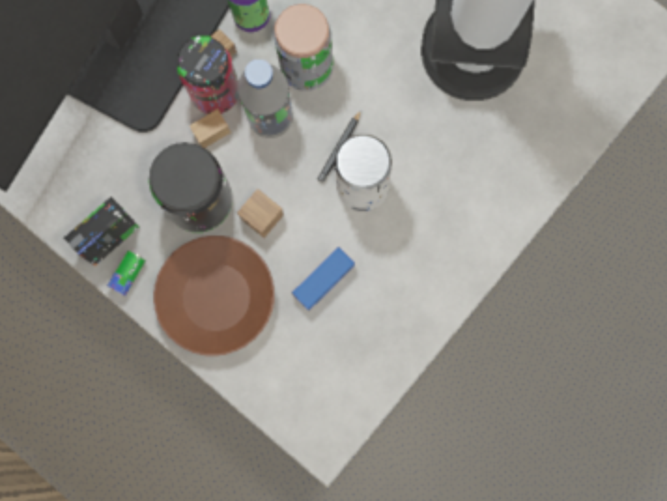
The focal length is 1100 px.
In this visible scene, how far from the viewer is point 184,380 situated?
2.088m

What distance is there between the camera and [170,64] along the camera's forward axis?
139.6 centimetres

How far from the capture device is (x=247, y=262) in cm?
134.5

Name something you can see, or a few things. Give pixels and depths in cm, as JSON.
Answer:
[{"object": "battery", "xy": [126, 273], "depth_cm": 133.4}, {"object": "jar", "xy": [303, 47], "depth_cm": 126.9}]

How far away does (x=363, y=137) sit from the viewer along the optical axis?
1.257 m

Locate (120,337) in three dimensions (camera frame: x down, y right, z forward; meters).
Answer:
(0.165, -0.405, 2.105)

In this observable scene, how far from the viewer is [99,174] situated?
1.383 metres

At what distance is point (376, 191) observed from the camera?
1274 mm

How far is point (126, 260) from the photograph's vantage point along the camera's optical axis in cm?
133.7

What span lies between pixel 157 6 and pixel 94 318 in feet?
2.827

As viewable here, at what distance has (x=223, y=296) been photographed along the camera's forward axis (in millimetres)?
1348

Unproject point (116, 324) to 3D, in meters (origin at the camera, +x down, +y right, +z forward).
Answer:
(0.141, -0.413, 2.110)
